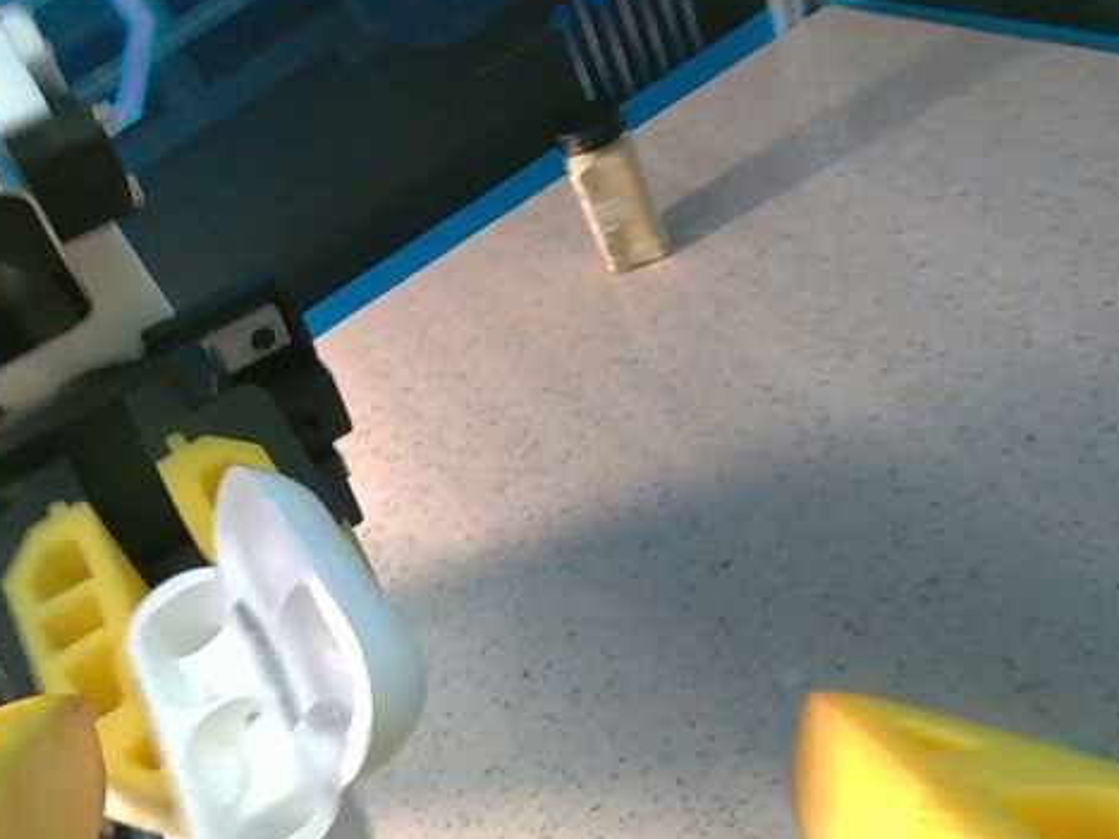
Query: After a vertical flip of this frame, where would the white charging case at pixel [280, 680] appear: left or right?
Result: Left.
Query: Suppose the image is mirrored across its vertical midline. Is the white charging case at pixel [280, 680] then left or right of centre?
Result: Right.
